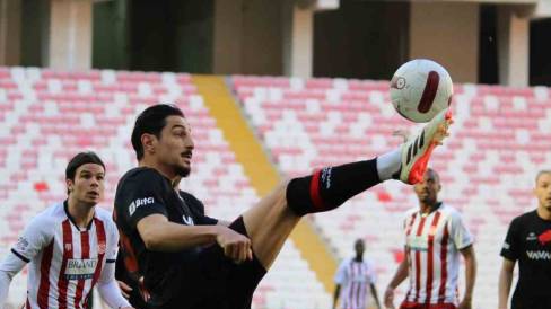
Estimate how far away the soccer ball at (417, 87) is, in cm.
1433.6
